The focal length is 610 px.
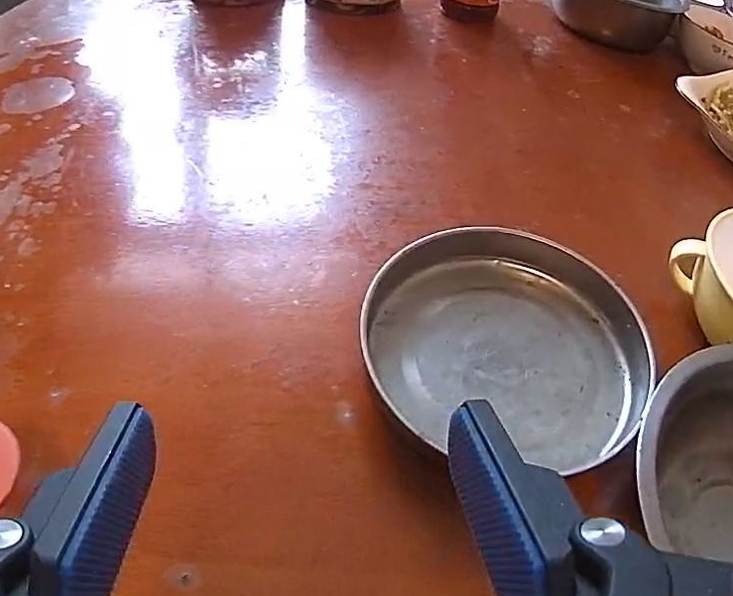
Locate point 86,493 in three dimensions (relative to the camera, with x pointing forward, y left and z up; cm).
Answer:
(8.3, 4.2, -3.1)

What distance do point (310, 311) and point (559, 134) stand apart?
0.248 m

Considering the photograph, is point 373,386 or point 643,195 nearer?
point 373,386

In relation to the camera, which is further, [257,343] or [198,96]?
[198,96]

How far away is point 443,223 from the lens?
13.33 inches

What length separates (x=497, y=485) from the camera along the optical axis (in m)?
0.093

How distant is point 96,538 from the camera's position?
81 millimetres

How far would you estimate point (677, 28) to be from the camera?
0.528 metres

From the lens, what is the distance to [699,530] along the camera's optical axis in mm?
224

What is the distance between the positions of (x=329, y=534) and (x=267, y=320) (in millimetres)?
106

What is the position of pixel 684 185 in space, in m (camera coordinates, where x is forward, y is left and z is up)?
(0.395, -0.234, 0.077)

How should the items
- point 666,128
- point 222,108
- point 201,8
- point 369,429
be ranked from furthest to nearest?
point 201,8
point 666,128
point 222,108
point 369,429

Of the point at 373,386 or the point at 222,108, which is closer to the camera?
the point at 373,386

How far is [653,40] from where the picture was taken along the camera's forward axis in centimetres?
53.4

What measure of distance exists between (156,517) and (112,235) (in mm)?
163

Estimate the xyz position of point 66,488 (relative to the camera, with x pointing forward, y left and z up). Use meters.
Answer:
(0.084, 0.046, -0.031)

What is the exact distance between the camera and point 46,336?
0.844ft

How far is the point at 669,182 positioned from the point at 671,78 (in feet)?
0.664

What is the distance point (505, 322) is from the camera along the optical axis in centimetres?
29.2

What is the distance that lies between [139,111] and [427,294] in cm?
24.6

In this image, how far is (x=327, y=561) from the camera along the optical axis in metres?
0.208

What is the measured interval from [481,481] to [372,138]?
0.322 metres

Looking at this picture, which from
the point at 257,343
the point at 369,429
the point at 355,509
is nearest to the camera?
the point at 355,509
